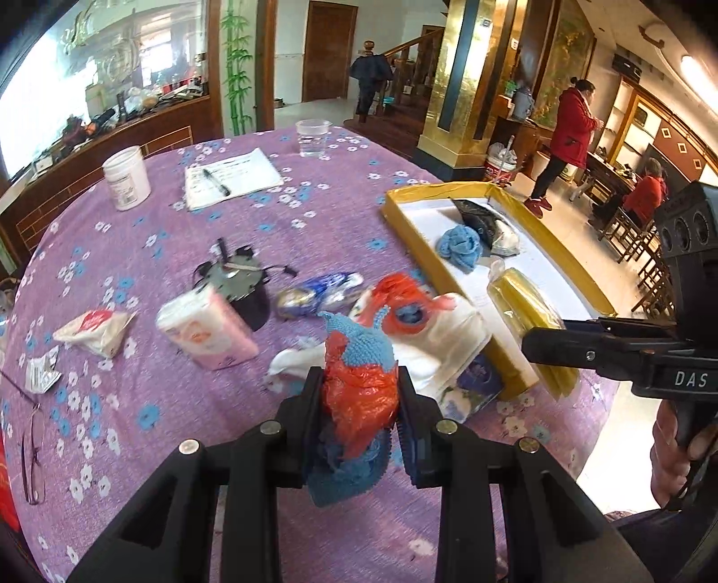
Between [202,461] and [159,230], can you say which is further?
[159,230]

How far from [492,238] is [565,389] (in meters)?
0.276

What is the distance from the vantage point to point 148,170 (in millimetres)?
442

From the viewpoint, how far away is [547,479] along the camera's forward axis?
50 millimetres

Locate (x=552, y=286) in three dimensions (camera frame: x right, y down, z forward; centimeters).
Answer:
(28.4, -2.3, 33.1)

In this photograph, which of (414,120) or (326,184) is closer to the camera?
(326,184)

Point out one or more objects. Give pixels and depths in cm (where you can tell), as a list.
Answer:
- pink tissue pack (207, 332): 18.4 cm
- white jar (126, 177)
- purple flowered tablecloth (135, 251): 30.8 cm
- foil packet (319, 294): 24.8 cm
- plastic cup (312, 137): 49.4 cm

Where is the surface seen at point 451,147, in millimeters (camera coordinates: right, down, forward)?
(757, -1261, 1894)

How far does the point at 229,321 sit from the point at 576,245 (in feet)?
9.371

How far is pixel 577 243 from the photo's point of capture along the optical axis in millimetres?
1995

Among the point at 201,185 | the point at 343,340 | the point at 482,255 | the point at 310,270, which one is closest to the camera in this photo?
the point at 343,340

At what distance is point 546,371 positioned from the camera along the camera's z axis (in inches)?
4.83

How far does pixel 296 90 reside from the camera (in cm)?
365.0

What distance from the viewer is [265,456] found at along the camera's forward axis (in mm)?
65

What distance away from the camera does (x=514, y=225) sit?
16.43 inches

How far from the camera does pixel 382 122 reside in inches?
109.48

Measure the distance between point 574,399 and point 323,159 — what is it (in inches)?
22.79

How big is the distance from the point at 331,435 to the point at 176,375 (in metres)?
0.208
